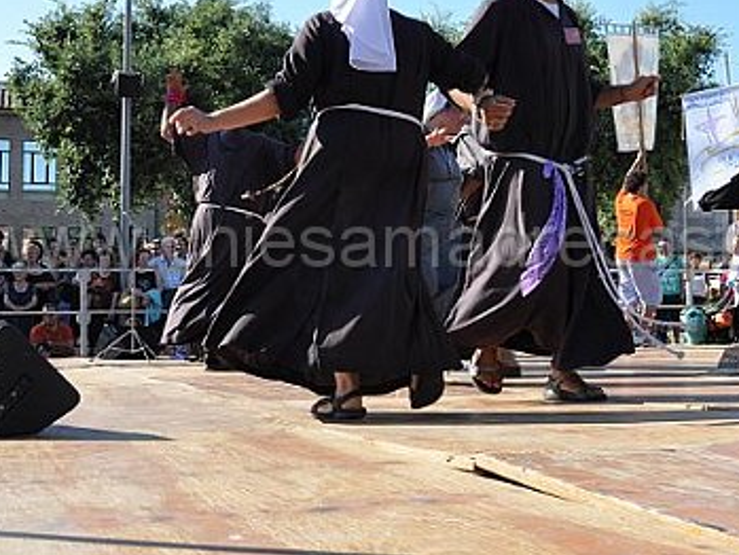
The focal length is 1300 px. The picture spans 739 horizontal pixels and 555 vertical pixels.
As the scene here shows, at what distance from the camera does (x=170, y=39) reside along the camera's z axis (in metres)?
38.3

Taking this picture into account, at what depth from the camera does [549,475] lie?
8.81 ft

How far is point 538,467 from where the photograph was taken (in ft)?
9.32

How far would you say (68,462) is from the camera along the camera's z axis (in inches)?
141

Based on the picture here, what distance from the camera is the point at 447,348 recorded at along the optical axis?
507cm

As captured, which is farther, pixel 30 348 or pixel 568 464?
pixel 30 348

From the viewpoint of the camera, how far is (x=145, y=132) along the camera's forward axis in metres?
36.1

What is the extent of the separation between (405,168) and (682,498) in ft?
10.1

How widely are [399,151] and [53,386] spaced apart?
63.7 inches

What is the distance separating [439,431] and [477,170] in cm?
361

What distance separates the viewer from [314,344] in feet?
16.4

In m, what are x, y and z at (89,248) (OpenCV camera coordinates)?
(-4.29, -0.45, 20.80)

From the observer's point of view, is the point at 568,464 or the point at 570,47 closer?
the point at 568,464

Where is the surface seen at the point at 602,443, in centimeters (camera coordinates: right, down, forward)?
(62, 45, 345)

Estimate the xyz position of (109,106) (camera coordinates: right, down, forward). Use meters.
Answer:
(-6.83, -4.53, 35.37)

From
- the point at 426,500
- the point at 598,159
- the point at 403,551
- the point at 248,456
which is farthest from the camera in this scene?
the point at 598,159

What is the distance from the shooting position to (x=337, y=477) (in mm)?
2984

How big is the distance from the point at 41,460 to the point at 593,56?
121 ft

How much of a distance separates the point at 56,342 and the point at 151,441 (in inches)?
515

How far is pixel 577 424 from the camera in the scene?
417cm

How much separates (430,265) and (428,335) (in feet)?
13.5

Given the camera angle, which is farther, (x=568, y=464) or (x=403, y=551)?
(x=568, y=464)

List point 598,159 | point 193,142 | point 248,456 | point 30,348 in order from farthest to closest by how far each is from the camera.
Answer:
point 598,159, point 193,142, point 30,348, point 248,456
